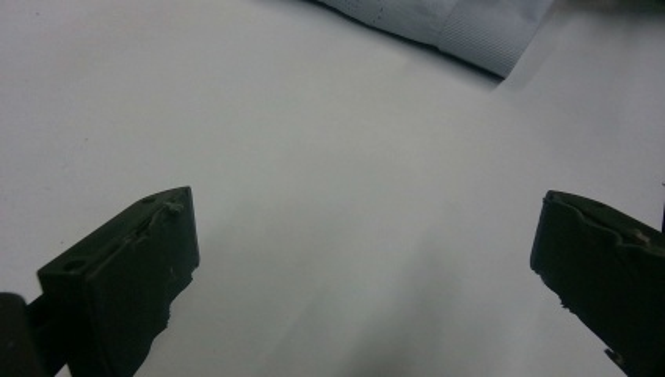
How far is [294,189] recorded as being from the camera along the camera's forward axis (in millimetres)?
177

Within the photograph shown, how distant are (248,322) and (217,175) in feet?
0.261

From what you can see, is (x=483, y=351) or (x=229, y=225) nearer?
(x=483, y=351)

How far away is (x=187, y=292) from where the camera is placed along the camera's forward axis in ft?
0.466

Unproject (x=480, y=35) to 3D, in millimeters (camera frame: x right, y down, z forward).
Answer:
(102, -106, 233)

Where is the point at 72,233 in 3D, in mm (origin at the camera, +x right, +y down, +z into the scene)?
(-120, 20, 155)

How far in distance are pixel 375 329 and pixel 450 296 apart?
0.037 meters

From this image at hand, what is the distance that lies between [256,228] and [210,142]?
0.064 metres

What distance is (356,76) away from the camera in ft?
0.775

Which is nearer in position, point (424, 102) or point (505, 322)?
point (505, 322)

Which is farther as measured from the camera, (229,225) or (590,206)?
(229,225)

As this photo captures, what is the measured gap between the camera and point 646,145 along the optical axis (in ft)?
0.690

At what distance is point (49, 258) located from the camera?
14.7cm

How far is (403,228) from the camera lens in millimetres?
166

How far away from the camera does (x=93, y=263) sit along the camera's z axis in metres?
0.060

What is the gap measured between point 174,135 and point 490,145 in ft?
0.607

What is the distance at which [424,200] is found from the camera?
17.7 centimetres

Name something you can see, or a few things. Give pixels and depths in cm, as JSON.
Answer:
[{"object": "cloth", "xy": [461, 24], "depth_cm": 23.6}]
